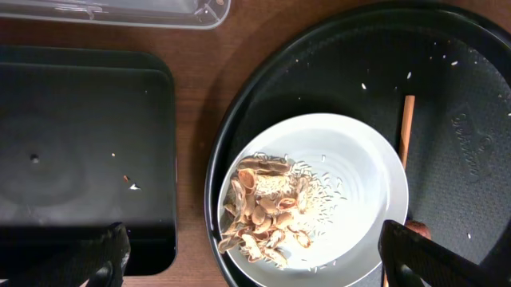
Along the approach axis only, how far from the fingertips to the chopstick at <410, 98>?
approximately 17.9 centimetres
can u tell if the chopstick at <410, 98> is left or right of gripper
right
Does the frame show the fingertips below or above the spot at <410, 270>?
above
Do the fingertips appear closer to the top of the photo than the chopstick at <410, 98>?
no
